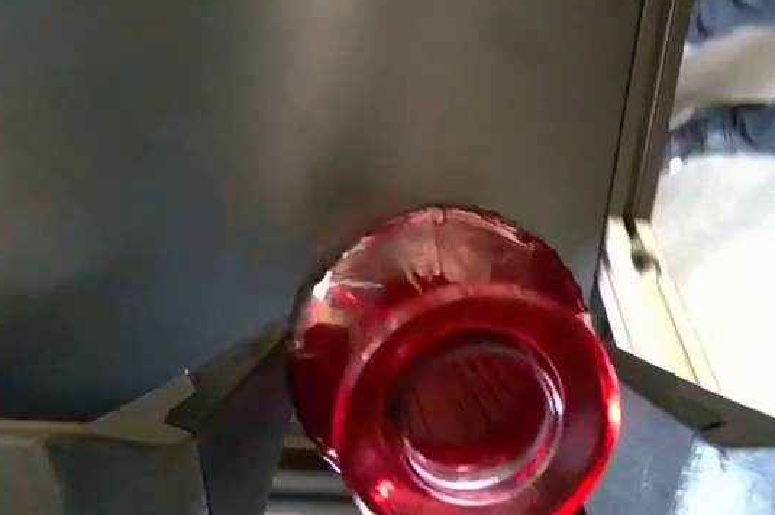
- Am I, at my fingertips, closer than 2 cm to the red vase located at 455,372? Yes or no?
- No.
